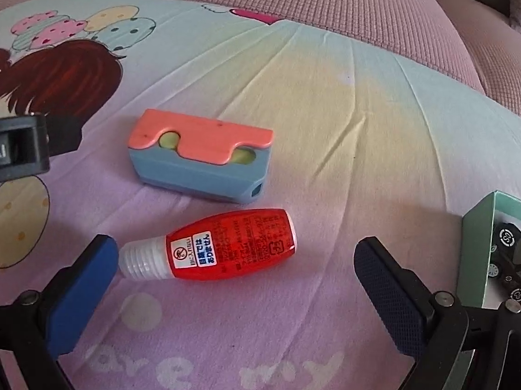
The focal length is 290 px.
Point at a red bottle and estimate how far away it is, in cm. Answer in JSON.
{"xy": [232, 244], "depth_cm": 10.9}
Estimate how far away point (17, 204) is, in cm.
13.3
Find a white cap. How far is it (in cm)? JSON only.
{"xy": [141, 261], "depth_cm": 11.0}
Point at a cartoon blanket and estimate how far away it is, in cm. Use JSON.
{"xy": [385, 147], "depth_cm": 15.5}
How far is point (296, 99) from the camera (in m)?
0.176
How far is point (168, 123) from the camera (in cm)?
14.1
